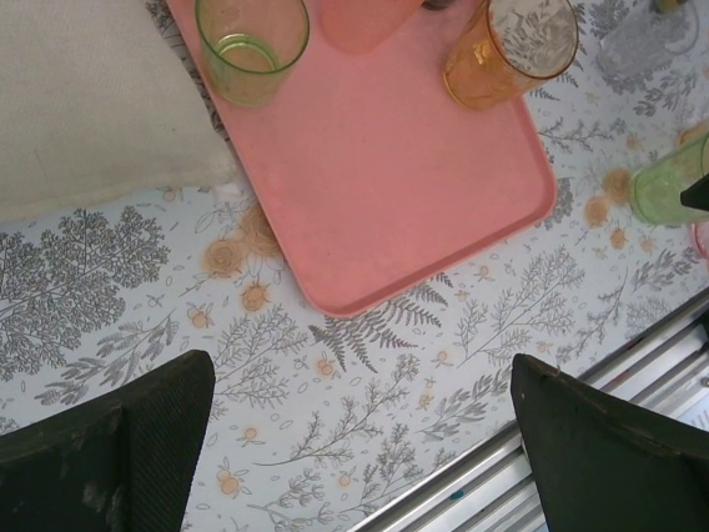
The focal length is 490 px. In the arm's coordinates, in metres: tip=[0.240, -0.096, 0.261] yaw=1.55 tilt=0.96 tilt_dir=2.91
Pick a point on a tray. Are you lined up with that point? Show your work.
Tray: pixel (383, 181)
Going straight down, the gripper lands at: (270, 341)
Error right in the image ≈ 0.095 m
Error up in the image ≈ 0.137 m
Image right, in the arm's axes = (cos(yaw), sin(yaw)) = (cos(1.55), sin(1.55)) = (0.021, 1.000)
Image up, in the arm's axes = (-sin(yaw), cos(yaw)) = (-1.000, 0.021)
Move = error right × image right + error up × image up = 0.095 × (0.021, 1.000) + 0.137 × (-1.000, 0.021) = (-0.135, 0.098) m
New position = tip + move = (0.240, -0.096) + (-0.135, 0.098) = (0.105, 0.002) m
Distance to move = √((-0.135)² + 0.098²) = 0.167 m
Lined up (within 0.02 m)? 0.167 ≥ 0.02, so no
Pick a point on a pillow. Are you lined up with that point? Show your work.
Pillow: pixel (84, 113)
Going straight down, the gripper lands at: (270, 341)
Error right in the image ≈ -0.113 m
Error up in the image ≈ 0.125 m
Image right, in the arm's axes = (cos(yaw), sin(yaw)) = (cos(1.55), sin(1.55)) = (0.021, 1.000)
Image up, in the arm's axes = (-sin(yaw), cos(yaw)) = (-1.000, 0.021)
Move = error right × image right + error up × image up = -0.113 × (0.021, 1.000) + 0.125 × (-1.000, 0.021) = (-0.127, -0.110) m
New position = tip + move = (0.240, -0.096) + (-0.127, -0.110) = (0.113, -0.206) m
Distance to move = √((-0.127)² + (-0.110)²) = 0.168 m
Lined up (within 0.02 m)? 0.168 ≥ 0.02, so no
